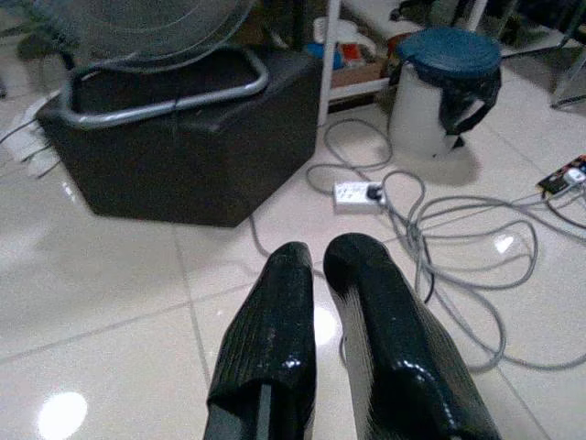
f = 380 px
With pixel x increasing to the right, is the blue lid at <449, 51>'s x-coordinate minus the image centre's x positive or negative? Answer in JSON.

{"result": "positive"}

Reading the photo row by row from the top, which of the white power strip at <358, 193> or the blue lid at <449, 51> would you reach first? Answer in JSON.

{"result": "the blue lid"}

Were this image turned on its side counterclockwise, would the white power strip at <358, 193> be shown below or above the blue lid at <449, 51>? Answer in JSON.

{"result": "below"}

